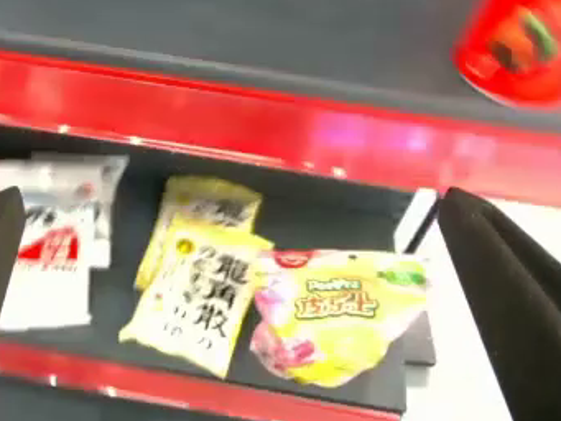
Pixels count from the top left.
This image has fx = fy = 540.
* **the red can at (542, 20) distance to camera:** 28cm
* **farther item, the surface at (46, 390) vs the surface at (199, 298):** the surface at (46, 390)
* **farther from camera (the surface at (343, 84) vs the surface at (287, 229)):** the surface at (287, 229)
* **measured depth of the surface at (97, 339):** 61cm
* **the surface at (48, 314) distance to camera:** 61cm
